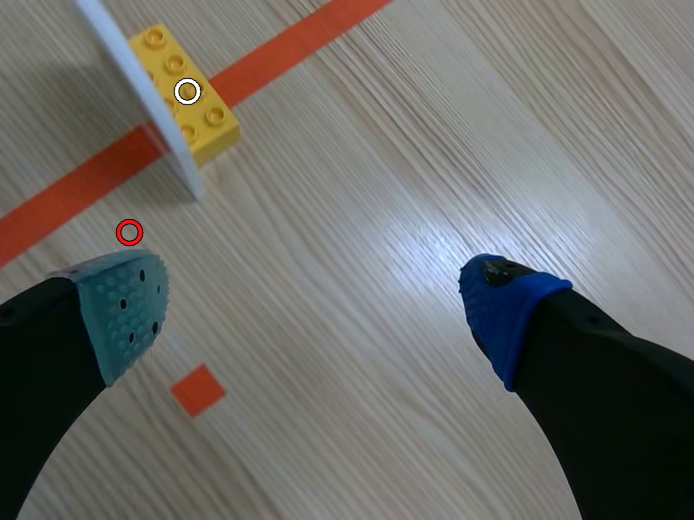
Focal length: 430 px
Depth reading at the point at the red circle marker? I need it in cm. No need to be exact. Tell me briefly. I'd estimate 22 cm.
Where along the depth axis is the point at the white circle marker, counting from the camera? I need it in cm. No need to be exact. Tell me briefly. Somewhere near 20 cm.
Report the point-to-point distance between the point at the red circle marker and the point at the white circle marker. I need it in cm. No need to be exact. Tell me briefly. Roughly 8 cm in a straight line.
